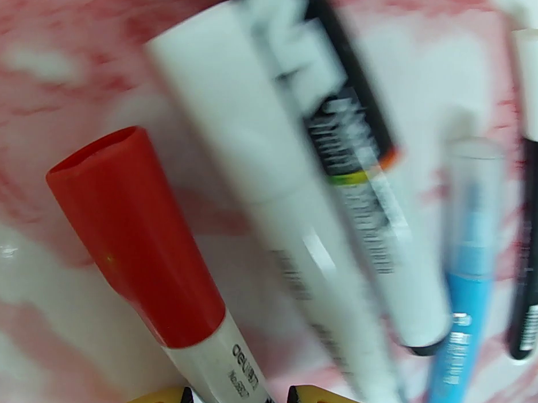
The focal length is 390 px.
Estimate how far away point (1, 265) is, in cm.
6.7
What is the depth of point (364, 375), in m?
0.088
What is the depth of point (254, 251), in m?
0.081
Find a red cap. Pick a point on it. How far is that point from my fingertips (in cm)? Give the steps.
Where the fingertips would meet: pixel (218, 389), depth ≈ 9.2 cm
Red cap: pixel (113, 193), depth ≈ 5.4 cm
Forward = object depth - fingertip depth = 5.4 - 9.2 = -3.8 cm
Right of the fingertips ≈ -1.3 cm
Down from the fingertips ≈ -4.8 cm
Straight-line distance = sqrt(forward^2 + right^2 + down^2) = sqrt((-3.8)^2 + (-1.3)^2 + (-4.8)^2) = 6.3 cm
